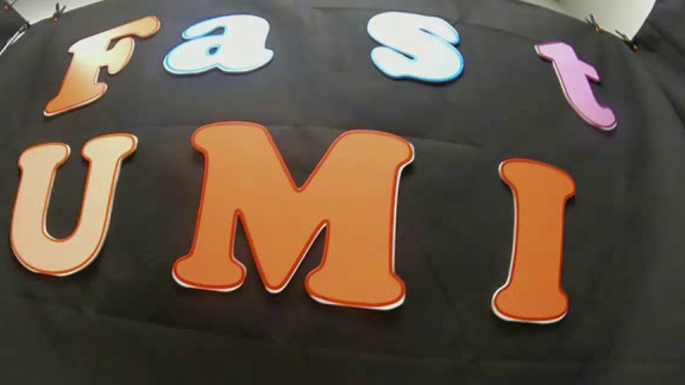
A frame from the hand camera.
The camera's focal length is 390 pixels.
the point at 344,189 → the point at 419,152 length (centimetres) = 15
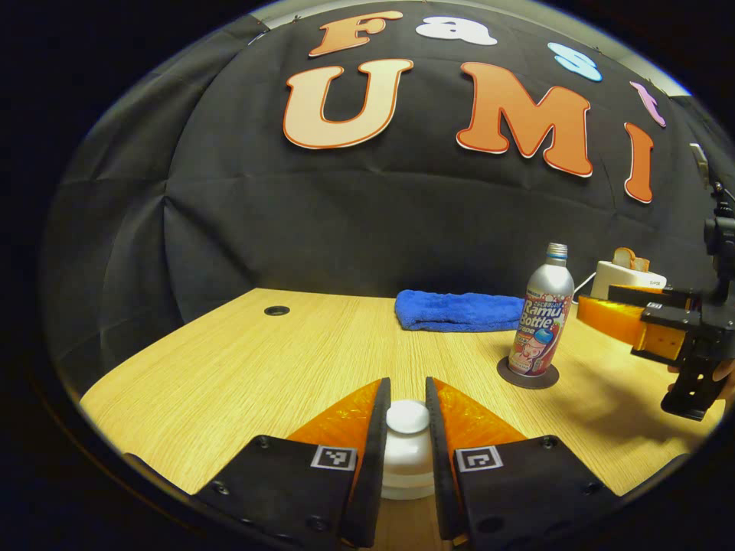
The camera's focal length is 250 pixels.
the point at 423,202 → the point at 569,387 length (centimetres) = 48
